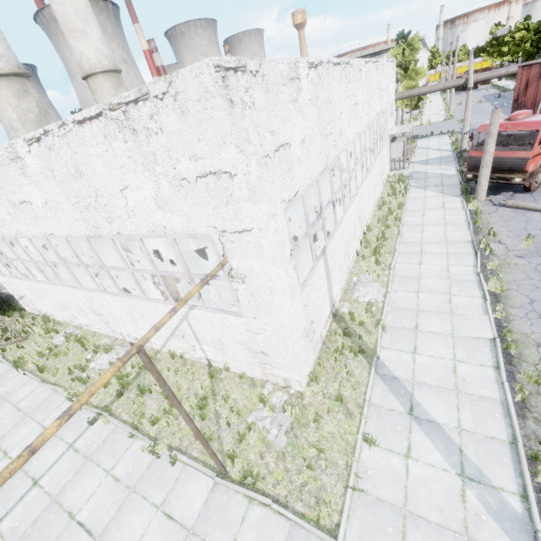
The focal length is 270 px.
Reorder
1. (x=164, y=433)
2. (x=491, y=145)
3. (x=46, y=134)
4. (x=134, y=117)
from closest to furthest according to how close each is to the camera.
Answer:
(x=134, y=117), (x=46, y=134), (x=164, y=433), (x=491, y=145)

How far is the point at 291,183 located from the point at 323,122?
3126 millimetres

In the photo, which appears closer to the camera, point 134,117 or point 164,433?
point 134,117

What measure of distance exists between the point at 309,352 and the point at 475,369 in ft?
14.6

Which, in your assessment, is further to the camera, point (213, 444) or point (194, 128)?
point (213, 444)

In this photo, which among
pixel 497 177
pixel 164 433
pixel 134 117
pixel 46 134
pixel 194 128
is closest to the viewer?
pixel 194 128

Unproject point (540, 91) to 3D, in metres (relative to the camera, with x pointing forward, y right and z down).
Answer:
(14.42, 14.40, -9.53)

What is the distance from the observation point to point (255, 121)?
4980mm

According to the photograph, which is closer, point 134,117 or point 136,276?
point 134,117

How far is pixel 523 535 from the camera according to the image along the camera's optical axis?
186 inches

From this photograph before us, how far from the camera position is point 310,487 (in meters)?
6.00

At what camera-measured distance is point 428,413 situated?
22.0 ft

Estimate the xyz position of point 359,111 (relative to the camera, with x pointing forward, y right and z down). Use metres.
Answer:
(12.28, 4.05, -7.23)

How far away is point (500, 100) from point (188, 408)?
5601 centimetres

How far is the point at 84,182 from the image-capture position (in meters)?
6.83

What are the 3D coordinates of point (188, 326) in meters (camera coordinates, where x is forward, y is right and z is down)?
(8.78, -2.68, 1.82)

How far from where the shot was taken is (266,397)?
745cm

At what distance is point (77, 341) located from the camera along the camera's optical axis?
1240cm

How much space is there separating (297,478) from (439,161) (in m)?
25.6

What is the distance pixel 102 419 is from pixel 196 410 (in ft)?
10.2

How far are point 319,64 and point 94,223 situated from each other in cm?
779

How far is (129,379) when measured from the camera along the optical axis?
996cm

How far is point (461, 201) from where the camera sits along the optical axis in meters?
15.7
